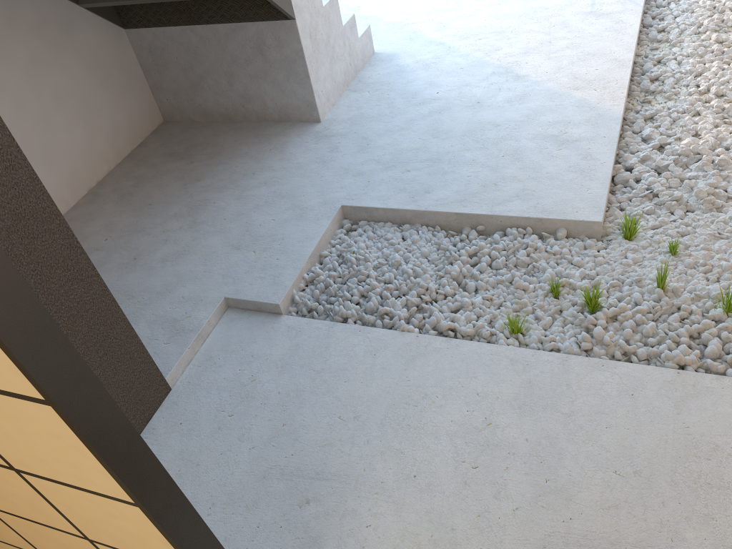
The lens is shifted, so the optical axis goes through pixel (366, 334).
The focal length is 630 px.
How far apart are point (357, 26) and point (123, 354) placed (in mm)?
2965

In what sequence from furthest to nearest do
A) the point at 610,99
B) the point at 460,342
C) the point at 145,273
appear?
the point at 610,99 → the point at 145,273 → the point at 460,342

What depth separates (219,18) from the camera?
3.43 metres

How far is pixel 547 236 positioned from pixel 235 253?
1404mm

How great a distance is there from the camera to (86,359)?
2054 millimetres

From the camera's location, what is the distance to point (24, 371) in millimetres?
712

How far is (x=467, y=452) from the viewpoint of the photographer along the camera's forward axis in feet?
6.69

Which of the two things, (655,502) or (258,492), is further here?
(258,492)

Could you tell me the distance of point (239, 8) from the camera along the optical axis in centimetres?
335

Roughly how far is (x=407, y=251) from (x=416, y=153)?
2.31 feet

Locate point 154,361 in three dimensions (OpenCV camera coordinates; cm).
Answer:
(-84, 11, 252)

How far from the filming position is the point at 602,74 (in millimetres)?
3489

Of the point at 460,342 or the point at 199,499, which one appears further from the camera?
the point at 460,342

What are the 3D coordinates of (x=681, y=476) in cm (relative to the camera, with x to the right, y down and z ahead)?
(93, 42, 185)

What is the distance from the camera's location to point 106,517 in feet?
3.59

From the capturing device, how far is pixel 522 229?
279 centimetres

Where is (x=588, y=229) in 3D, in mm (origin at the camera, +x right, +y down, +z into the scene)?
(942, -444, 2669)

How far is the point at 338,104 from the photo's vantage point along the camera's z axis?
12.5ft

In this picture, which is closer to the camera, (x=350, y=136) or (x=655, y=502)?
(x=655, y=502)

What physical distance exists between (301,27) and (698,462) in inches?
111

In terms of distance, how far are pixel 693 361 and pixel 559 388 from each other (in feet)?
1.48

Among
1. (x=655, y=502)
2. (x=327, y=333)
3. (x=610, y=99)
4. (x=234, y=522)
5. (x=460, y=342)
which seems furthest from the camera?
(x=610, y=99)

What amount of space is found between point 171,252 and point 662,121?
2561 mm
